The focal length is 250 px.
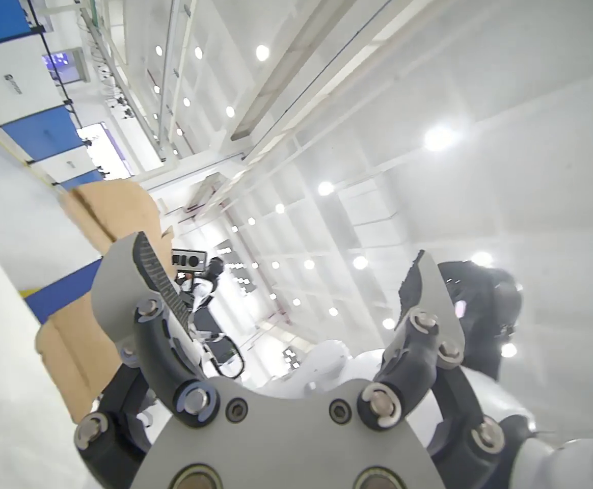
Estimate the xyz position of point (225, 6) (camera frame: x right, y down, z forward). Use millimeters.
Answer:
(-1271, -4304, 4071)

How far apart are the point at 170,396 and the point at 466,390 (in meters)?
0.089

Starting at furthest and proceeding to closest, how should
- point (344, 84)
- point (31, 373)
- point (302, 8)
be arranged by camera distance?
1. point (344, 84)
2. point (302, 8)
3. point (31, 373)

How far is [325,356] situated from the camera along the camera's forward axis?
0.599m

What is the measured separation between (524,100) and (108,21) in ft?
26.290

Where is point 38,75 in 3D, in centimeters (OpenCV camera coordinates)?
(-310.8, -204.7, 250.9)

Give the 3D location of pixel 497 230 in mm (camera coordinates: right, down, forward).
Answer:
(3598, -251, 4334)

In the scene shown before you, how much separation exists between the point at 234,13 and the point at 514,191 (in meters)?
5.760

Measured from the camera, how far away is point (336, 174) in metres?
6.099

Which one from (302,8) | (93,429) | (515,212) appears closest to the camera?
(93,429)

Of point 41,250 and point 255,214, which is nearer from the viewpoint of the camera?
point 41,250

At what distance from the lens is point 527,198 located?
3841mm

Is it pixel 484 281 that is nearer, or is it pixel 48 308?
pixel 484 281

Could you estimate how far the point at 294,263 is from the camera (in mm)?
8106

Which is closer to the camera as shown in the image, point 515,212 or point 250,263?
point 515,212

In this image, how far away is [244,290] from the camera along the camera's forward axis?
8.272 meters

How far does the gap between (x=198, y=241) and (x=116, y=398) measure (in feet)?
28.696

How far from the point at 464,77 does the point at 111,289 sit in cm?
531.0

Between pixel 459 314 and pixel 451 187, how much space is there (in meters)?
4.946

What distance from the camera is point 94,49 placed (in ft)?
15.710

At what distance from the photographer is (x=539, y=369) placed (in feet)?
13.348

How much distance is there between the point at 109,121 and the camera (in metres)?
5.693

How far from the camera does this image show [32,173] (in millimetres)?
3525
